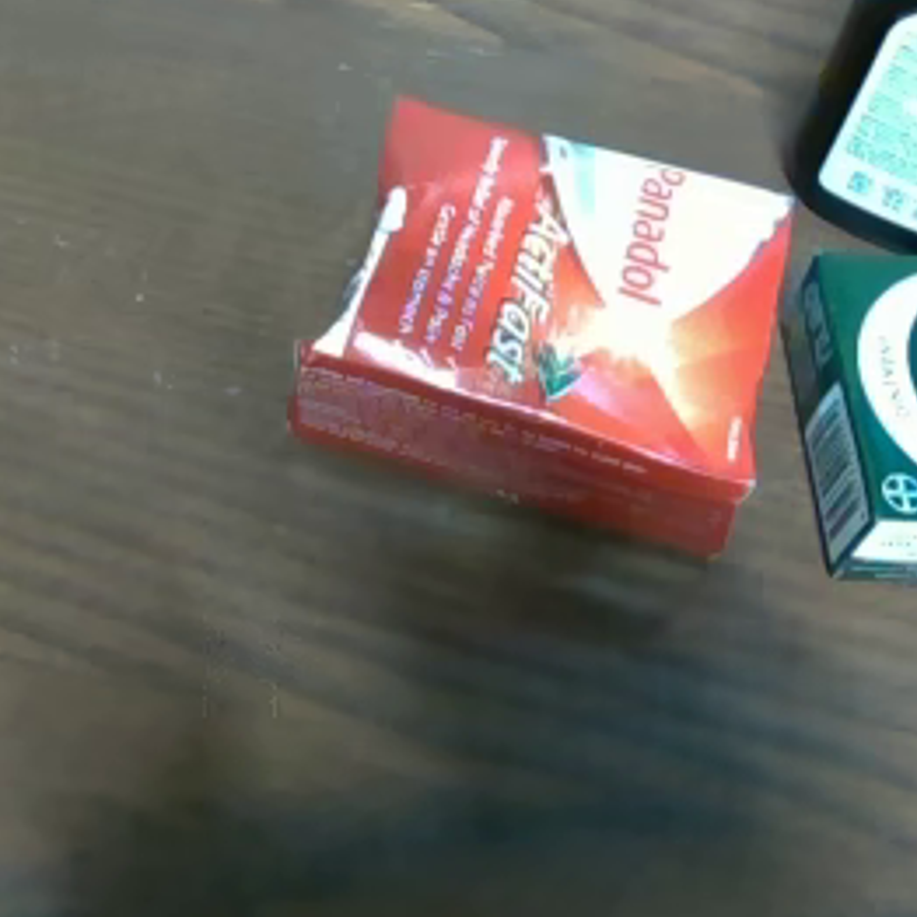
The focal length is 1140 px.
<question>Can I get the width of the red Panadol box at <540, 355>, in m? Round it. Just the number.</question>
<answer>0.08</answer>
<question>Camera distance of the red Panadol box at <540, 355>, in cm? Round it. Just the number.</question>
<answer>21</answer>
